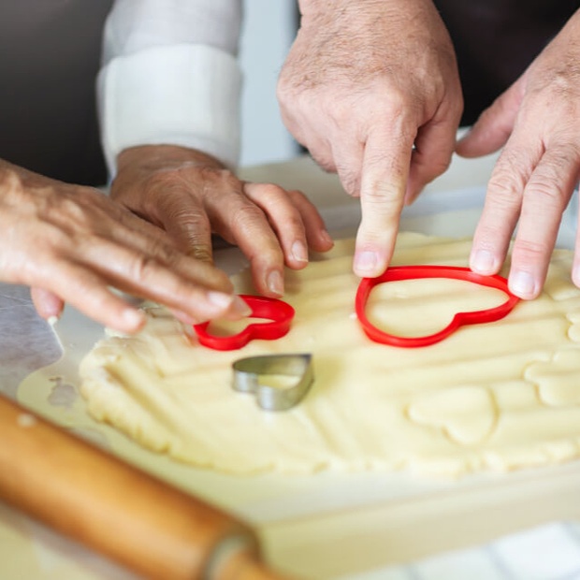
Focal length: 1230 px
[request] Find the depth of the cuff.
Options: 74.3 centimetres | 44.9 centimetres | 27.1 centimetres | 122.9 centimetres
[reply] 74.3 centimetres
